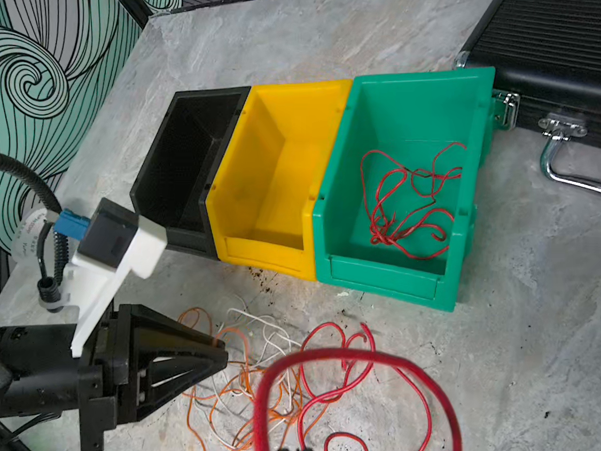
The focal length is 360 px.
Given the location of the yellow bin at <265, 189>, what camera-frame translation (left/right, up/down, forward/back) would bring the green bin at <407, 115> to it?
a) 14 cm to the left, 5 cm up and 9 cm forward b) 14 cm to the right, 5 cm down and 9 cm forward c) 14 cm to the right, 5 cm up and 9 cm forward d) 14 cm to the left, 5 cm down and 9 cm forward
d

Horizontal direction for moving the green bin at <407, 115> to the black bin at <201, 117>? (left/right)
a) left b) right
a

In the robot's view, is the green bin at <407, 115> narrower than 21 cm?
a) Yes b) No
a

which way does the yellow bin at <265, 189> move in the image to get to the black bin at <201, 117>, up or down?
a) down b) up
b

